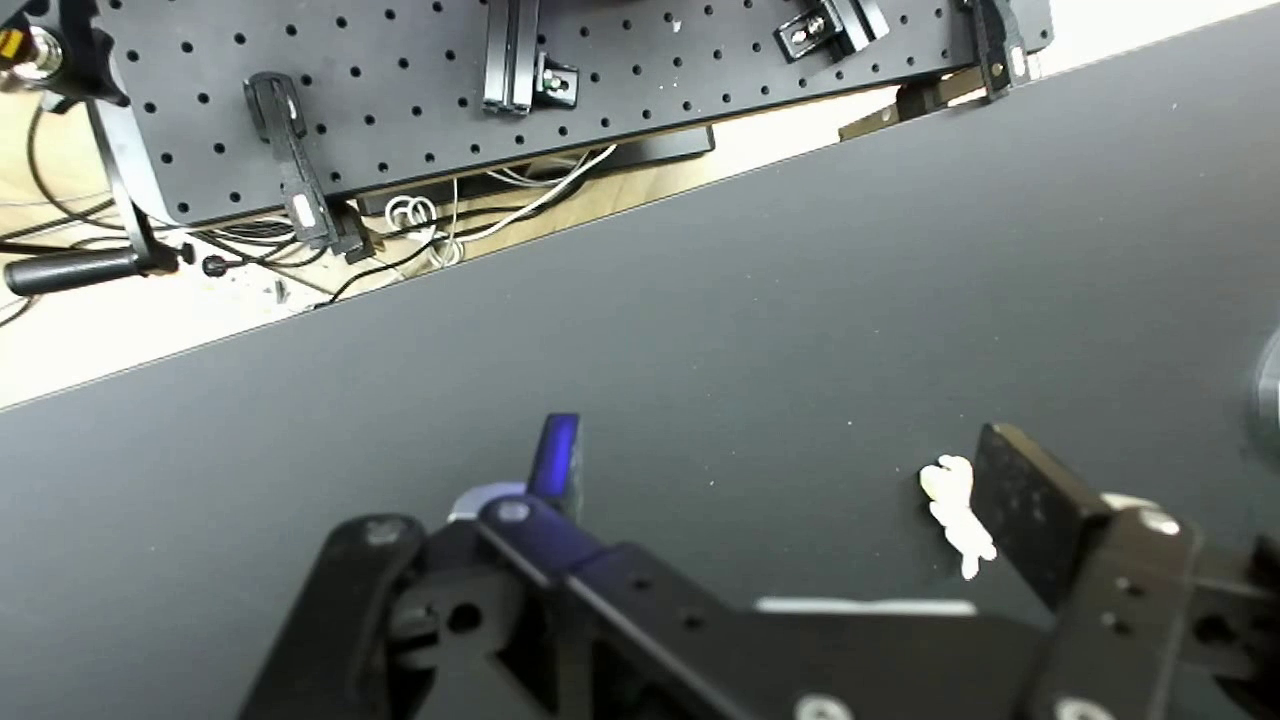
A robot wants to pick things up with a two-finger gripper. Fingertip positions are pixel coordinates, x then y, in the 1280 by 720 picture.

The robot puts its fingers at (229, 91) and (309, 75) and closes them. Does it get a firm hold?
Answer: No

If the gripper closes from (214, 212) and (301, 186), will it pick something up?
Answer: No

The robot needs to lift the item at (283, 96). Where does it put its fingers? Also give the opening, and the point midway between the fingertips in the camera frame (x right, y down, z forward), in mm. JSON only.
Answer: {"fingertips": [[264, 166], [328, 155]], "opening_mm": 37, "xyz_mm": [-212, -124, 449]}

